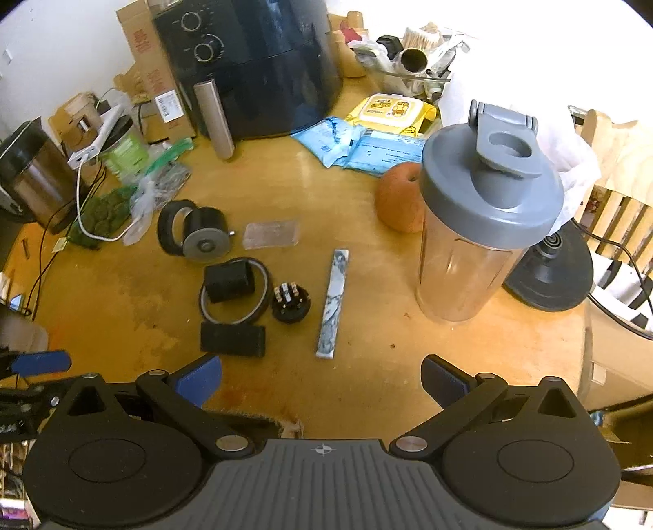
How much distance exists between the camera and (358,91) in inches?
20.43

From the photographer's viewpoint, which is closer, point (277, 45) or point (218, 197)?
point (277, 45)

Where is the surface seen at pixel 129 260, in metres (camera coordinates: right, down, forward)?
(-0.296, -0.035, 0.403)

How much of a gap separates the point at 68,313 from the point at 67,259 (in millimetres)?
141

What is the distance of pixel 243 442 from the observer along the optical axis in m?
0.06

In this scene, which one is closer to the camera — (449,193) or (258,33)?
(449,193)

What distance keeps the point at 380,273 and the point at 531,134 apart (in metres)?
0.22

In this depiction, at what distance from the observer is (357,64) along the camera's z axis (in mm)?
517

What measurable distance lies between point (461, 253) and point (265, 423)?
0.17m

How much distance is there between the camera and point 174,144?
0.49m

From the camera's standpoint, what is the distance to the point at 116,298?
1.226 ft

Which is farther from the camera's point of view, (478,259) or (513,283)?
(513,283)

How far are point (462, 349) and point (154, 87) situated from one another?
61.8 centimetres

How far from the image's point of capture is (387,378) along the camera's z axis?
269 millimetres

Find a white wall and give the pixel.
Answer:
(61,45)

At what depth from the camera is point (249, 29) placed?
0.29 meters

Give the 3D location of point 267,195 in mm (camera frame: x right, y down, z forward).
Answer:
(-77, -121, 408)

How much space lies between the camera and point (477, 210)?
0.440 ft
